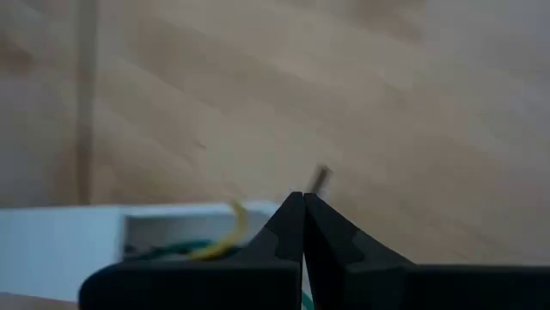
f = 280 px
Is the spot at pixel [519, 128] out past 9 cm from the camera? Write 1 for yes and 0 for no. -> 1
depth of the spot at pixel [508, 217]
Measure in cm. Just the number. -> 12.7
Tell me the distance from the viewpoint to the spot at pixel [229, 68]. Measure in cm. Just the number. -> 20.7
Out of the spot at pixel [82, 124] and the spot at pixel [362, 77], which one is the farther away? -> spot at pixel [82, 124]
